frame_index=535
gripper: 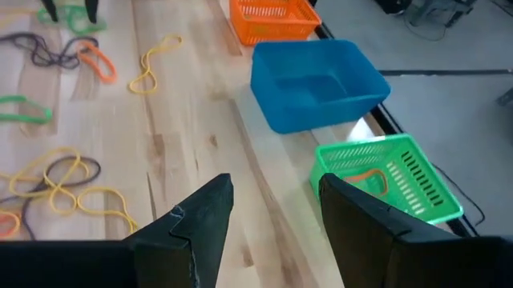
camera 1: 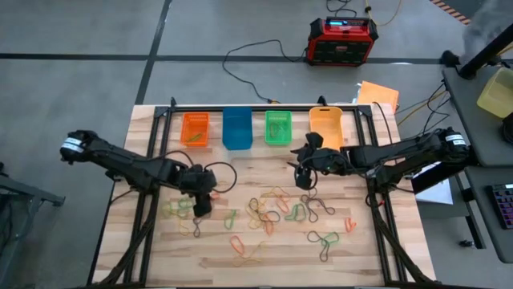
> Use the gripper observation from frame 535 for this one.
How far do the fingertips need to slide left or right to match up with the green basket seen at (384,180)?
6.5 inches right, more or less.
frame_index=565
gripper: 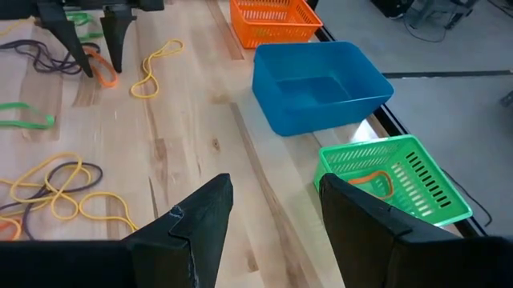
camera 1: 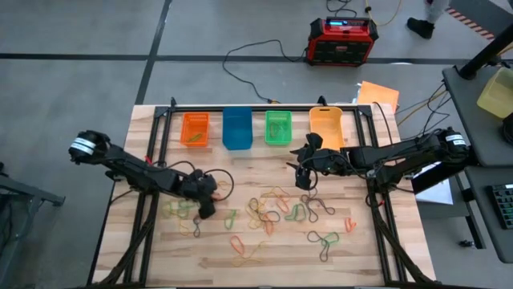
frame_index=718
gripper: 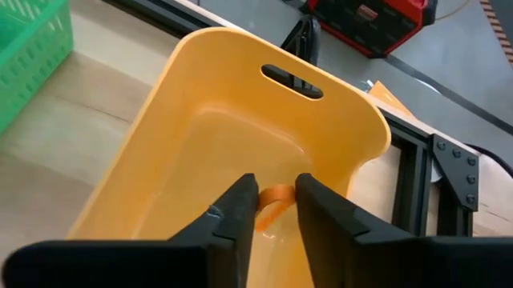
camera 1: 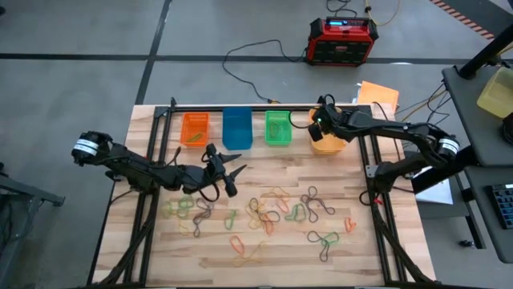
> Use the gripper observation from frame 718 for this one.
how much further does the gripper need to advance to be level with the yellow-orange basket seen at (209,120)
Close to 4.4 inches.
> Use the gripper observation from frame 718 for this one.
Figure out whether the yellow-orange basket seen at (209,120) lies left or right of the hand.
Going by the photo, left.
